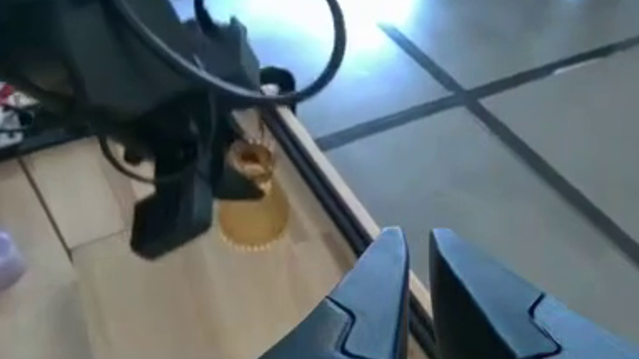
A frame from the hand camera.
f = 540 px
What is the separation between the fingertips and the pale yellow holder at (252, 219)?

39.6 centimeters

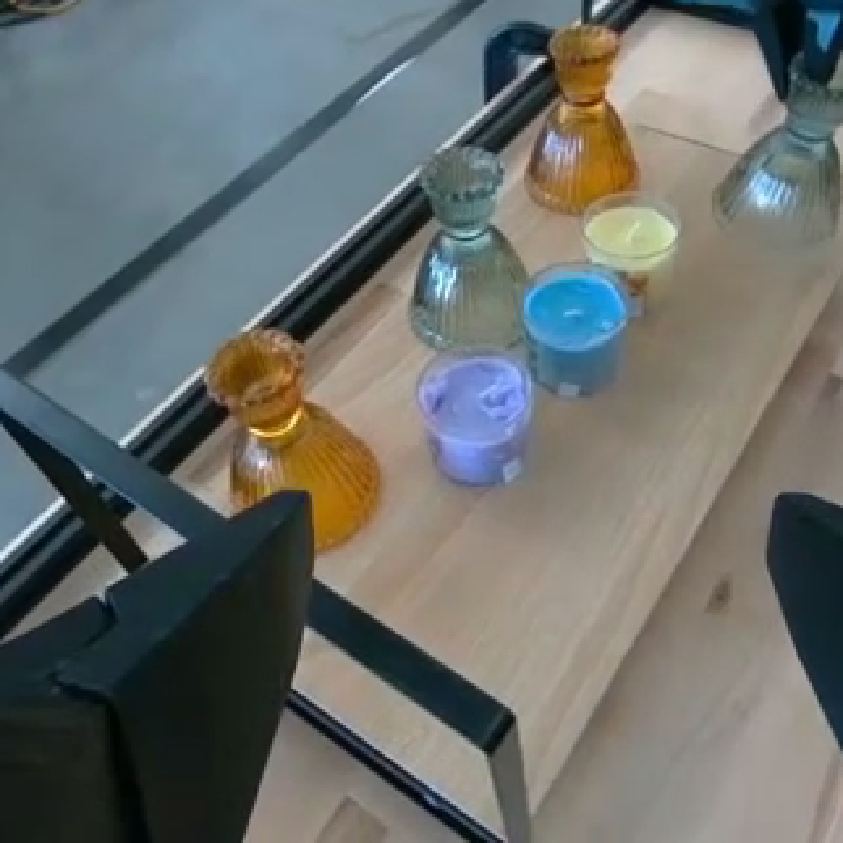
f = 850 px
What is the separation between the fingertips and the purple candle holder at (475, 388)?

27.0 centimeters

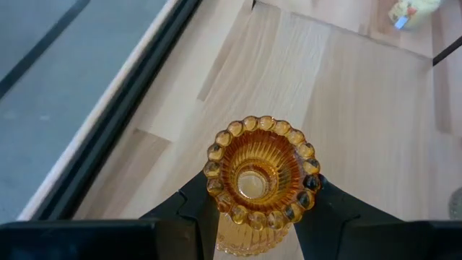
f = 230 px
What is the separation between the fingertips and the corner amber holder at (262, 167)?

1.6 centimeters

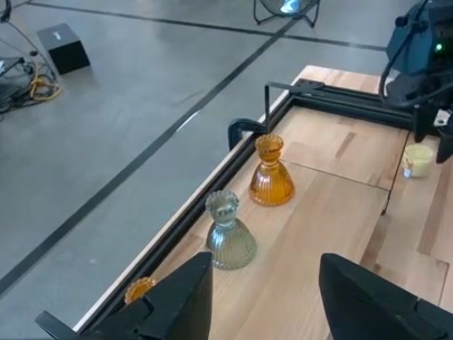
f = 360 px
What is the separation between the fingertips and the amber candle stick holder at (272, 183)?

42.2 centimeters

